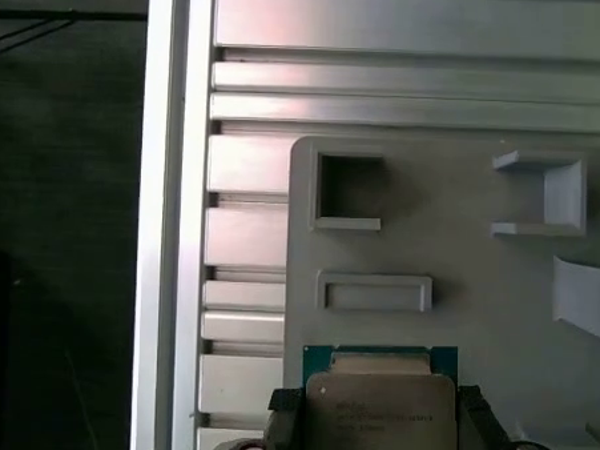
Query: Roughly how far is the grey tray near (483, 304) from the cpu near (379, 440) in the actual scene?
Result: 14.4 cm.
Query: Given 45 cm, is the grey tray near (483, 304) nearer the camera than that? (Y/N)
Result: Y.
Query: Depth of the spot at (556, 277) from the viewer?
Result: 26.7 cm.
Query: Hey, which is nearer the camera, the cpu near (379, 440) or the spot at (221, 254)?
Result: The cpu near (379, 440).
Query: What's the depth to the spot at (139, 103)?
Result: 116.9 cm.
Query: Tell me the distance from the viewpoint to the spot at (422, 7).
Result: 27.8 cm.
